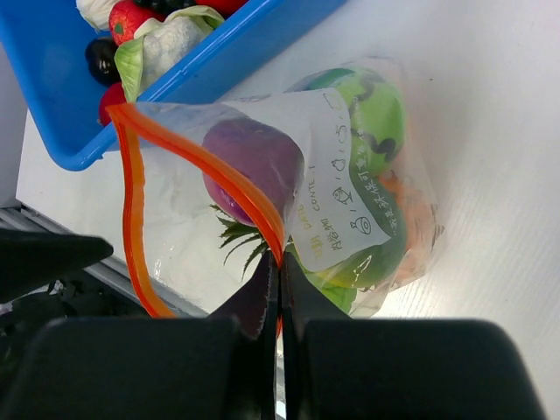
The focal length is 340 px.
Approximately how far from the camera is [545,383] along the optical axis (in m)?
0.323

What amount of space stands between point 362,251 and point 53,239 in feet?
0.539

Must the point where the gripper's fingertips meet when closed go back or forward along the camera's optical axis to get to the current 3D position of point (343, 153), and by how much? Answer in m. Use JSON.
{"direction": "forward", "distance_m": 0.058}

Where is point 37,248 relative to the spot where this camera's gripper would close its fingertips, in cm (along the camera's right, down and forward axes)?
(-11.7, -0.3, 1.5)

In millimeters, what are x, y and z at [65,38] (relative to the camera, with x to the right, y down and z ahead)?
(-280, -224, 434)

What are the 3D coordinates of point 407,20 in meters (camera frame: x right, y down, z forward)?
(0.123, -0.193, 0.338)

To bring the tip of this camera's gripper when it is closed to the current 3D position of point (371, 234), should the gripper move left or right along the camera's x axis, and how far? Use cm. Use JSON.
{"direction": "right", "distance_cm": 5.5}

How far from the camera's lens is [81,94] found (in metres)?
0.423

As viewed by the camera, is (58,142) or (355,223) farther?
(58,142)

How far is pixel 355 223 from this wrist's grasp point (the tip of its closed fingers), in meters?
0.071

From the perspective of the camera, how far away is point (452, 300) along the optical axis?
34.7 cm

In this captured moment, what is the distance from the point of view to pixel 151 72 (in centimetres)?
32.8

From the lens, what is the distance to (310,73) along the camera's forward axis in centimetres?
38.1

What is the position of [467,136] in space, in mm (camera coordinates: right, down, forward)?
(178, -75, 328)

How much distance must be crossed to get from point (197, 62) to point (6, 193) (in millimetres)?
568

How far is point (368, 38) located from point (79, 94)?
0.350m

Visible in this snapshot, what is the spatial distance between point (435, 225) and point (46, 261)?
1.053 feet

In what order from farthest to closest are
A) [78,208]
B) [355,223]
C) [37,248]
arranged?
1. [78,208]
2. [355,223]
3. [37,248]

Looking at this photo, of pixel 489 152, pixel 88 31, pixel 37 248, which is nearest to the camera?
pixel 37 248

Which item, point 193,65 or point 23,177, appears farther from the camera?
point 23,177

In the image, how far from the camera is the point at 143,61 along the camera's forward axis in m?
0.325

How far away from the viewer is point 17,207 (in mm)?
641

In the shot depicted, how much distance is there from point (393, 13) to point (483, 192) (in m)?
0.199

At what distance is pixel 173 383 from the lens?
0.100 ft

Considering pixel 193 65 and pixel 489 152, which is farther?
pixel 489 152

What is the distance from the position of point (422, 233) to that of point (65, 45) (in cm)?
48.4

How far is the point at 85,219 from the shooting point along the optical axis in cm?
54.5
